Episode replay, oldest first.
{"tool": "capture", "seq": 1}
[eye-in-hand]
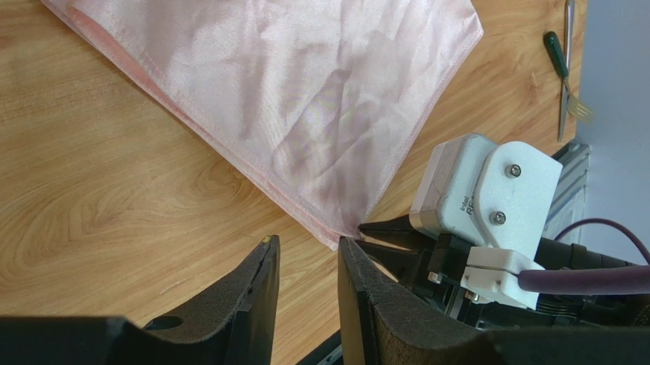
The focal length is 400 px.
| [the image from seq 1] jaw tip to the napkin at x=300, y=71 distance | 15 cm |
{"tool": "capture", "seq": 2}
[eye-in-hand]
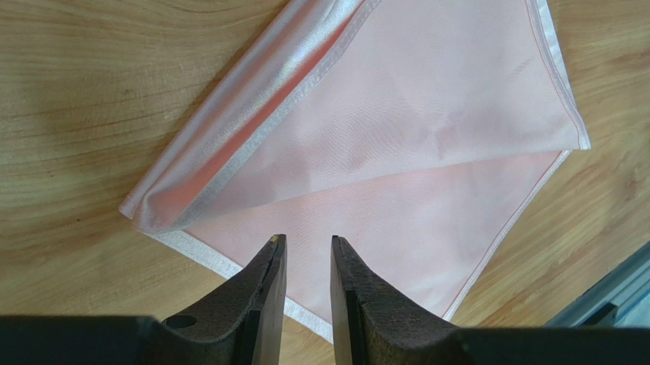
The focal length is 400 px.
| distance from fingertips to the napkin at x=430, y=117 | 13 cm |
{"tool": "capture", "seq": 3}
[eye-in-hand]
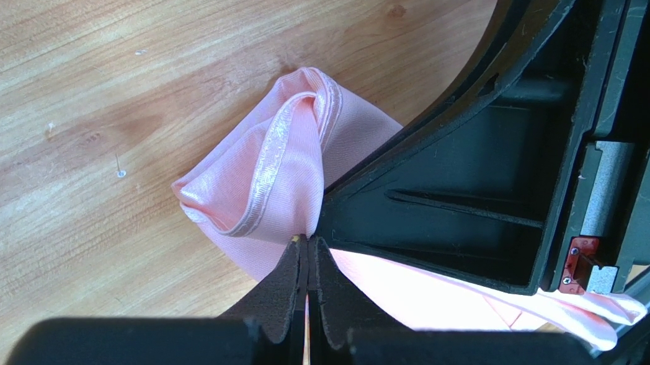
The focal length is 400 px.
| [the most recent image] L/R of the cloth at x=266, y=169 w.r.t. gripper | Left |
